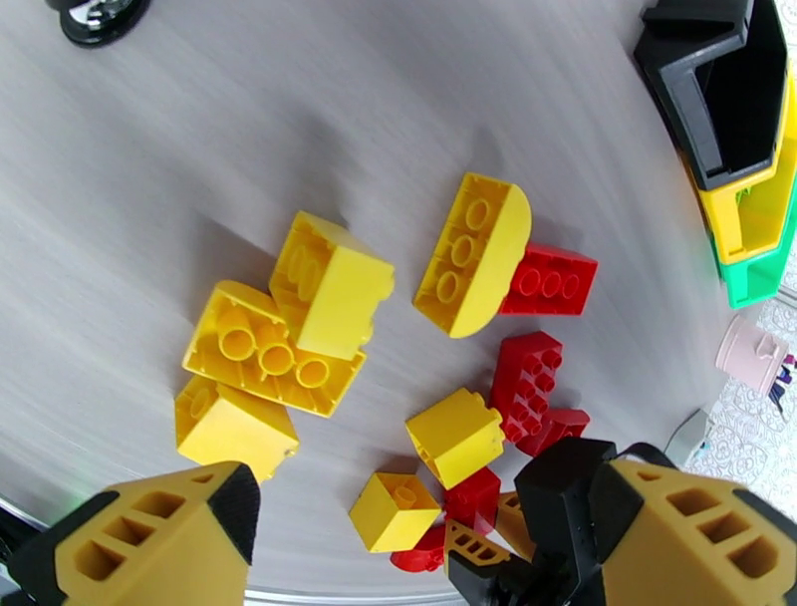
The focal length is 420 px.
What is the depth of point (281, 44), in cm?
12.0
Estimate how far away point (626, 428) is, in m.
0.390
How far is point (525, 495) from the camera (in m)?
0.167
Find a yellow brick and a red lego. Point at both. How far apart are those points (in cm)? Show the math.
Yellow brick: pixel (394, 509), depth ≈ 19.8 cm
Red lego: pixel (552, 282), depth ≈ 19.9 cm
Difference across the image ≈ 14.2 cm
Depth difference = 19.9 - 19.8 = 0.1 cm
Straight-line distance = √(difference across the image² + depth difference²) = √(14.2² + 0.1²) = 14.2 cm
